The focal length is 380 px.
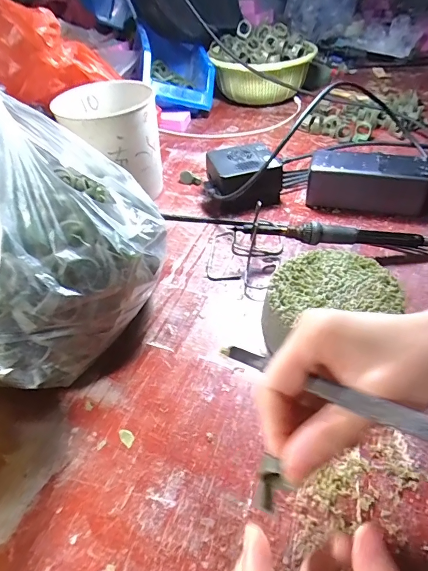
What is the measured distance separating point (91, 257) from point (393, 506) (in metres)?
0.243

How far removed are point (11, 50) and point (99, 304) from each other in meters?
0.330

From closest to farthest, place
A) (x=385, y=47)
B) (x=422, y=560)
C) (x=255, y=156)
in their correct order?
(x=422, y=560), (x=255, y=156), (x=385, y=47)

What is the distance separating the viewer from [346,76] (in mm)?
825

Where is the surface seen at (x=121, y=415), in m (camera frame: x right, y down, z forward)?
(-0.068, 0.095, 0.277)

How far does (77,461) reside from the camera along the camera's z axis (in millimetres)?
254

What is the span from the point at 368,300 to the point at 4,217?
9.95 inches

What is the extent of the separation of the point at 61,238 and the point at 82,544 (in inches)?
7.31

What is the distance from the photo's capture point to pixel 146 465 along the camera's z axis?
25.0cm

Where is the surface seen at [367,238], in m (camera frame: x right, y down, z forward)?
(0.150, -0.046, 0.371)

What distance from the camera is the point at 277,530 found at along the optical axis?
21.8 centimetres

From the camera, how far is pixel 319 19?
0.913 m

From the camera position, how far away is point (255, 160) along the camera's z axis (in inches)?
17.77

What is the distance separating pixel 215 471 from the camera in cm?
24.4

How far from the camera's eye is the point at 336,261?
0.314m

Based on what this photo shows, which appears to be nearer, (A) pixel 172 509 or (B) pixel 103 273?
(A) pixel 172 509

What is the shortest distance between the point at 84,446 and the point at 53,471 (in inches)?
0.93

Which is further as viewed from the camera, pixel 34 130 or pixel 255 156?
pixel 255 156

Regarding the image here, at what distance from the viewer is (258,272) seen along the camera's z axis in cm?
37.7

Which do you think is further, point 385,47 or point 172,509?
point 385,47

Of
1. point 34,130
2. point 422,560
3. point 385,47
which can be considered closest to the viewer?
point 422,560

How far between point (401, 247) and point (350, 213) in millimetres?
82

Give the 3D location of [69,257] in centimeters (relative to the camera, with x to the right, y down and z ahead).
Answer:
(-9.6, -1.8, 25.0)
